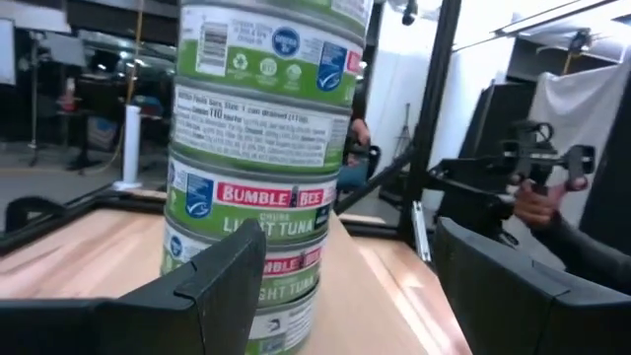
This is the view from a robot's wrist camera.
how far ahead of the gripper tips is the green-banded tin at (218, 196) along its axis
3.7 centimetres
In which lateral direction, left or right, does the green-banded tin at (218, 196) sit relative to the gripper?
left
